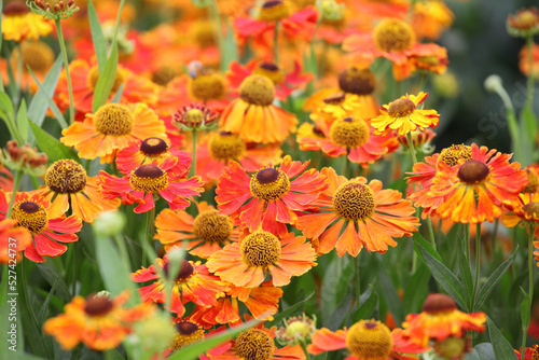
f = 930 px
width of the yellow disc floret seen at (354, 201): 20 mm.
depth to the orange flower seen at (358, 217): 444 mm.
